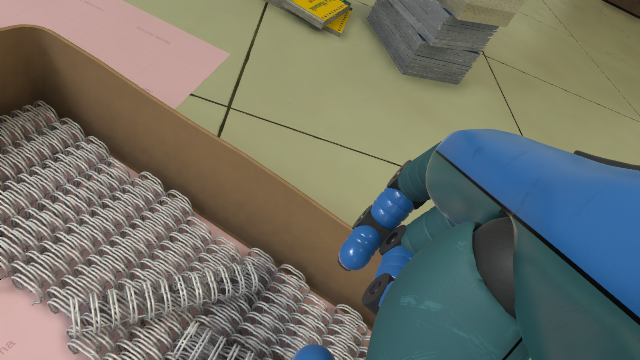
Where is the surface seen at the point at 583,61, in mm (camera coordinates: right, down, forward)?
(640, -288, 1009)

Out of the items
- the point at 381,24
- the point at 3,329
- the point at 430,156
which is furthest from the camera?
the point at 381,24

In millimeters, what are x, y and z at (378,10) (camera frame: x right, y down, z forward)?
(91, -265, 648)

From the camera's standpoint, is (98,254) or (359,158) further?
(359,158)

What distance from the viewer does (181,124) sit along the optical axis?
0.26 m

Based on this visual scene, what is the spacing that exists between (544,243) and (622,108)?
101.4 cm

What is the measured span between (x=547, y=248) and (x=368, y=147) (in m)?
0.38

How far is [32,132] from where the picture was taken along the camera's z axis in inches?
10.98

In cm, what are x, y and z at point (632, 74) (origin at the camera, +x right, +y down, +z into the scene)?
(83.5, -28.2, 111.0)

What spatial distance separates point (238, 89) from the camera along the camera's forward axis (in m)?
0.42

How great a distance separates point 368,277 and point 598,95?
85.2 cm

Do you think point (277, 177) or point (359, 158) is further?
point (359, 158)

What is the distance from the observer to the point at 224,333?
0.819 ft

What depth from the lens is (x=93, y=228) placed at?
0.812ft

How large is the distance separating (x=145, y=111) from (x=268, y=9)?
1.160ft

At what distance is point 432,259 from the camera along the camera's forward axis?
8.6 centimetres

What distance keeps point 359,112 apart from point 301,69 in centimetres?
8.8

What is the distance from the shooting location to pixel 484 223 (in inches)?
3.68

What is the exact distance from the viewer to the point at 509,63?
793mm

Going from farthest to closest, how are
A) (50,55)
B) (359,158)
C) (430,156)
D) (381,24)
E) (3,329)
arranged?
(381,24) > (359,158) > (50,55) > (3,329) > (430,156)

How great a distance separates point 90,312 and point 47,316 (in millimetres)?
22

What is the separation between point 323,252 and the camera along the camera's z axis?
271 millimetres

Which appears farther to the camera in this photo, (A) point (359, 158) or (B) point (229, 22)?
(B) point (229, 22)
